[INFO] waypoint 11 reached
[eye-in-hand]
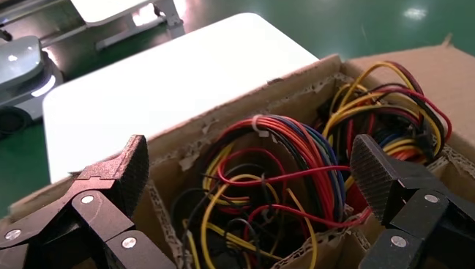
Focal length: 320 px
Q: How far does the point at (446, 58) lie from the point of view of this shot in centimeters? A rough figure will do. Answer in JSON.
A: {"answer_cm": 28}
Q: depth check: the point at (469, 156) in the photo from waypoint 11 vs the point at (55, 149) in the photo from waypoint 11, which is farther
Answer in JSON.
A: {"answer": "point at (55, 149) in the photo from waypoint 11"}
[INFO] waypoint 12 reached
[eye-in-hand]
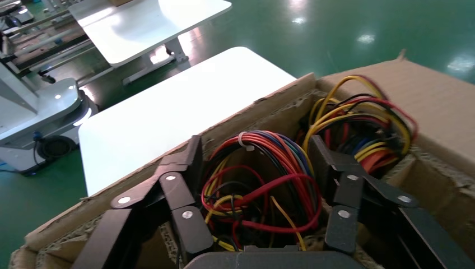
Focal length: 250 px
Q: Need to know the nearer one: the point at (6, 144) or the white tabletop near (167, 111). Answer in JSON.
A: {"answer": "white tabletop near (167, 111)"}
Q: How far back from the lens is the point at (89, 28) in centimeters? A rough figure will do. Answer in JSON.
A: {"answer_cm": 126}
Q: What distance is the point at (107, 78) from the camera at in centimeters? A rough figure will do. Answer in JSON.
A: {"answer_cm": 216}
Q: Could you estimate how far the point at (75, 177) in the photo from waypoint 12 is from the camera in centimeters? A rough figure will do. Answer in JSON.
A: {"answer_cm": 147}
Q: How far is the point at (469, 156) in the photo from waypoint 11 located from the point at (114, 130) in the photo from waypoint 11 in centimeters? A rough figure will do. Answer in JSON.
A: {"answer_cm": 59}
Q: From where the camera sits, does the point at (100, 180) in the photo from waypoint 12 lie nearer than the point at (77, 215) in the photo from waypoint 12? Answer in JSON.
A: {"answer": false}
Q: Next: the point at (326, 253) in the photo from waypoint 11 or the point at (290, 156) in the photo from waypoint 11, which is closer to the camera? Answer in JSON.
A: {"answer": "point at (326, 253) in the photo from waypoint 11"}
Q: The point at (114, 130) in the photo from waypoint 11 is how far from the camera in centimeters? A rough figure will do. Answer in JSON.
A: {"answer_cm": 64}
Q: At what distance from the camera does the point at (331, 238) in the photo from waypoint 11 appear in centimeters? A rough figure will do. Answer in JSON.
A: {"answer_cm": 17}
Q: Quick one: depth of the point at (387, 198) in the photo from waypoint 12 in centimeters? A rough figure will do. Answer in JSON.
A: {"answer_cm": 10}
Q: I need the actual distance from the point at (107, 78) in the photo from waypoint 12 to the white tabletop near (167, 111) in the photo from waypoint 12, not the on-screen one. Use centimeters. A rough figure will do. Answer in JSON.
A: {"answer_cm": 182}
